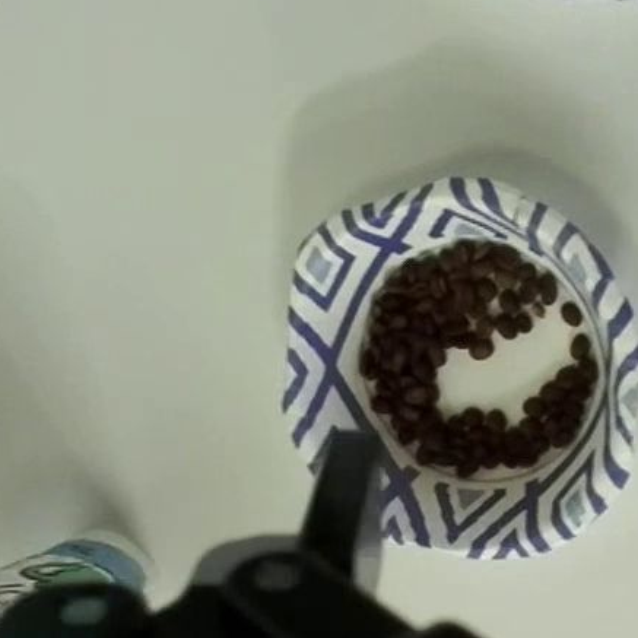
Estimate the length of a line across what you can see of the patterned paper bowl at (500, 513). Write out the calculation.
Real size ≈ 14.4 cm
Edges: (453, 552), (479, 178)
Size in pixels = √((479 - 453)² + (552 - 178)²) = 375 px
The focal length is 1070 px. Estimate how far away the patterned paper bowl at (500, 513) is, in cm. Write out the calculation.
Distance = focal length × real size / size in pixels = 1070 × 14.4 / 375 = 41.1 cm
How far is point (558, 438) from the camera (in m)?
0.419
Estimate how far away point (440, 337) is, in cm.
42.7
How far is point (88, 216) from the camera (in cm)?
47.9
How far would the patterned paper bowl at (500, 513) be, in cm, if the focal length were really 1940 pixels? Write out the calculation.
Distance = focal length × real size / size in pixels = 1940 × 14.4 / 375 = 74.5 cm
